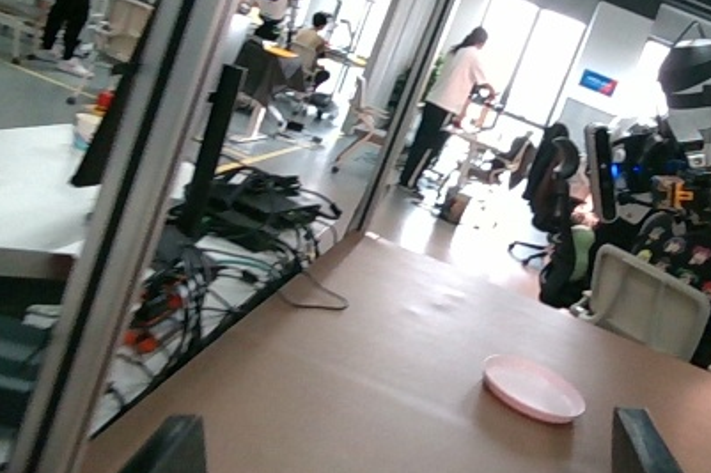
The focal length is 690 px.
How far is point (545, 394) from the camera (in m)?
1.16
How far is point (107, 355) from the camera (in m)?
0.49
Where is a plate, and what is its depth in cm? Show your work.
Position in the image: (523, 385)
Endpoints: (485, 365), (580, 413)
Size in the image = √((580 − 485)² + (413 − 365)²) = 106 px
True size ≈ 17.5 cm
Distance = focal length × true size / size in the image = 690 × 17.5 / 106 = 113.9 cm
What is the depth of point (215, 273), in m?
1.13
